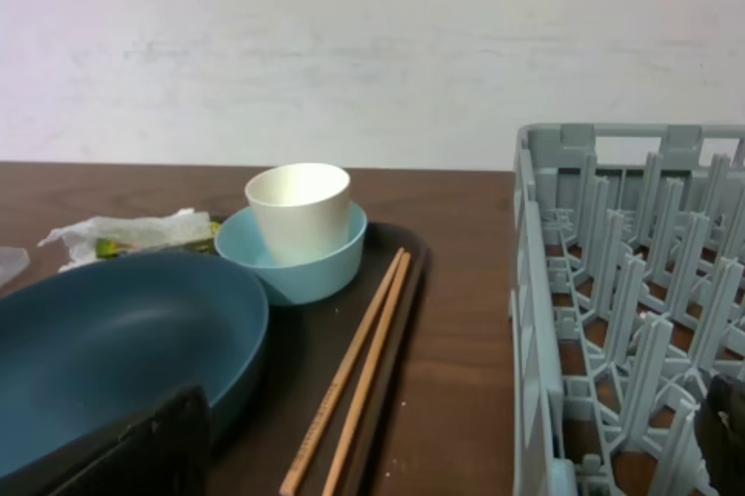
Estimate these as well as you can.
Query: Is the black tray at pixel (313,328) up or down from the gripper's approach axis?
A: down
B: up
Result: A: down
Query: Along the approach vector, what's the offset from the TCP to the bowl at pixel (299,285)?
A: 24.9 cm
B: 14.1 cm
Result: A: 24.9 cm
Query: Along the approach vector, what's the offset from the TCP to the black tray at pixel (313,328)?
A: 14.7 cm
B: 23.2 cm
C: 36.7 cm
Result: B: 23.2 cm
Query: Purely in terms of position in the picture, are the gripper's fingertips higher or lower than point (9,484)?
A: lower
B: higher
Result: B: higher
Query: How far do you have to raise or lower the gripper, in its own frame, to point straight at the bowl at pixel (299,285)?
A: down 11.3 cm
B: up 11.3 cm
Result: A: down 11.3 cm
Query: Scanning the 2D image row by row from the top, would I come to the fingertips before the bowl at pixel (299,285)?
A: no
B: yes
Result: A: no
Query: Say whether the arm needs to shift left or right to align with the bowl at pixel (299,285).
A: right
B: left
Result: B: left
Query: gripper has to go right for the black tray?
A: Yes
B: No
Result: B: No
